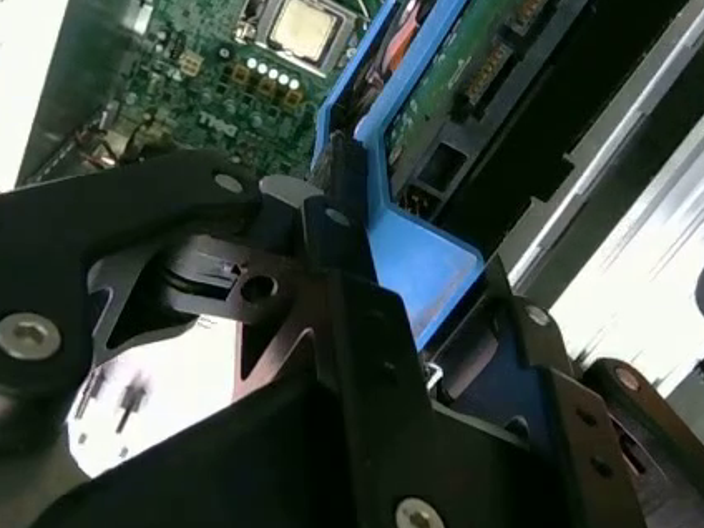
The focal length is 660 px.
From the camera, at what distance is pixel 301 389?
8.2 cm

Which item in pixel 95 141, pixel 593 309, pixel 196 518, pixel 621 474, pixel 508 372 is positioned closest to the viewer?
pixel 196 518

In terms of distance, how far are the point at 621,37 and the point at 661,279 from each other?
0.456 metres

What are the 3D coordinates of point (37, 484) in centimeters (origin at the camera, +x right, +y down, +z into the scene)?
(-3.1, 2.2, 6.6)

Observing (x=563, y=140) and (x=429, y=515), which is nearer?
(x=429, y=515)

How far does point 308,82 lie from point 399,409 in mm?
374

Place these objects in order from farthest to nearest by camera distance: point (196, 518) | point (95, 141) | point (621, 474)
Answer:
point (95, 141) → point (621, 474) → point (196, 518)

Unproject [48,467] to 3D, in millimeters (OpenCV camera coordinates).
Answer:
(-31, 21, 67)

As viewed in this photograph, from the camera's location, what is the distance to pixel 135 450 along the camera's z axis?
2.006 feet

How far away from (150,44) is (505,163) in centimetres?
34.0

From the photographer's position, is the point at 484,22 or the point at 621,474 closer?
the point at 621,474

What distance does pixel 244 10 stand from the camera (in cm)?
39.8

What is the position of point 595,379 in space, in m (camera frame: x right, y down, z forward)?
(0.044, 0.021, 0.119)

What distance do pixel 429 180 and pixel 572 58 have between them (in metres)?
0.036

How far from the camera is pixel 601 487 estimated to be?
82 mm

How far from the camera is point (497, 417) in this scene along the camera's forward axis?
10.9cm

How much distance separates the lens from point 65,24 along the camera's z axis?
10.79 inches

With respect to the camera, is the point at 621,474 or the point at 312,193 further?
the point at 312,193

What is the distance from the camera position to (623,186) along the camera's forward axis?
0.295m

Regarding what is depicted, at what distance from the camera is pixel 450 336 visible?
133 millimetres

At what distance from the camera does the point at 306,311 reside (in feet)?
0.313

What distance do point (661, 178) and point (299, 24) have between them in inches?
11.30

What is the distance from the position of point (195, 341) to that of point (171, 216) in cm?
47.2
